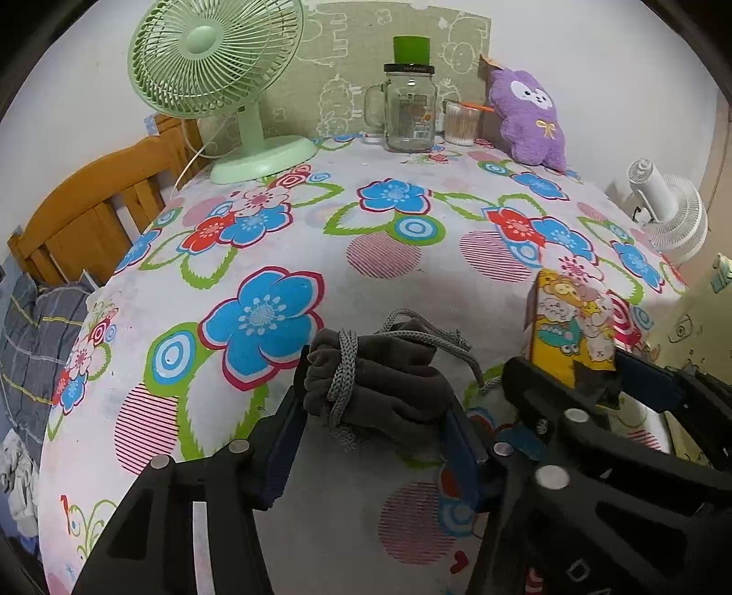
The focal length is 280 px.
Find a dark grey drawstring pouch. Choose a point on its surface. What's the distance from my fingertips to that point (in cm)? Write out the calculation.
Where the fingertips would meet: at (368, 393), depth ≈ 13.1 cm
Dark grey drawstring pouch: at (380, 380), depth ≈ 9.9 cm
Forward = object depth − fingertip depth = 9.9 − 13.1 = -3.2 cm
Right of the fingertips ≈ 0.4 cm
Down from the fingertips ≈ -1.3 cm
Total distance = √(forward² + right² + down²) = √((-3.2)² + 0.4² + (-1.3)²) = 3.5 cm
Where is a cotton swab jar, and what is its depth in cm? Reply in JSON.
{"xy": [460, 121], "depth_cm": 36.7}
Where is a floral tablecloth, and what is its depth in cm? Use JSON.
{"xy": [389, 238], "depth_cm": 21.0}
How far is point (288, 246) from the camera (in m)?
0.211
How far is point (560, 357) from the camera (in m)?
0.095
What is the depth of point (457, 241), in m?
0.207
